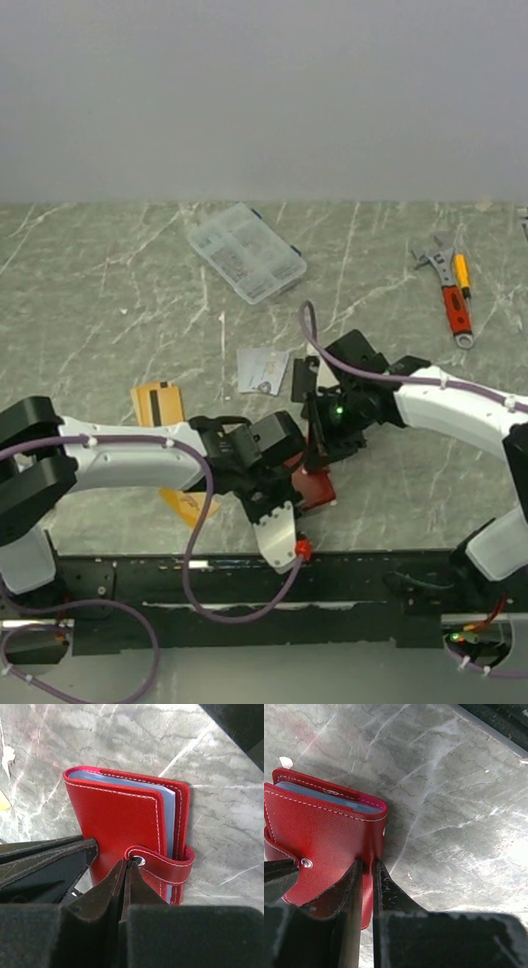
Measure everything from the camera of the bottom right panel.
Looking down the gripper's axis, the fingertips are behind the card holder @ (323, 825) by 0.7 centimetres.
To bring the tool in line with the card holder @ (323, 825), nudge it left.
